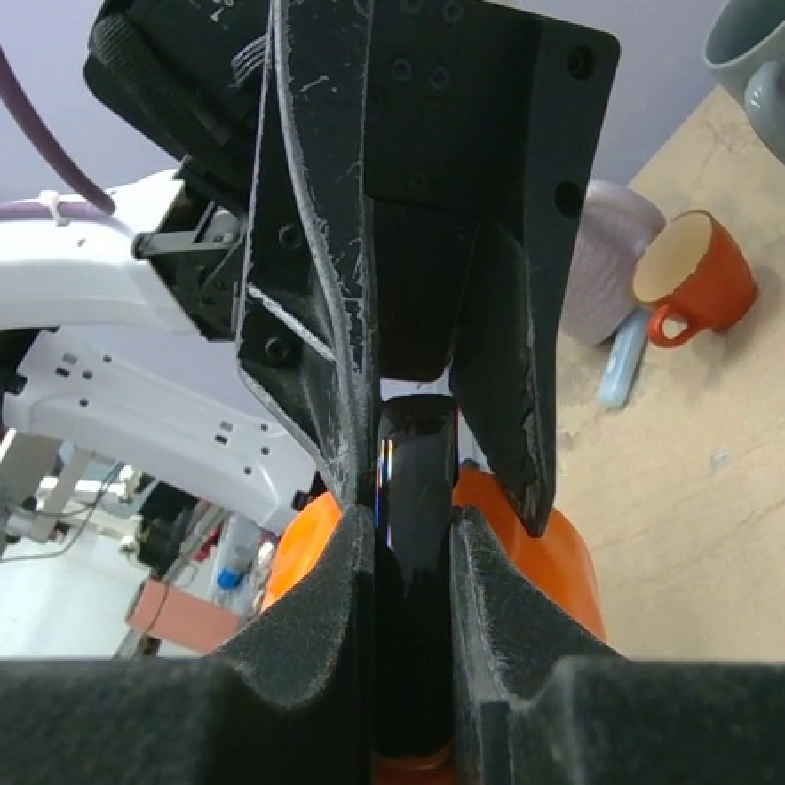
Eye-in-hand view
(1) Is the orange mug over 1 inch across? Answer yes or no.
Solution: Yes
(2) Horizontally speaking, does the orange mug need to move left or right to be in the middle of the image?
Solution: Left
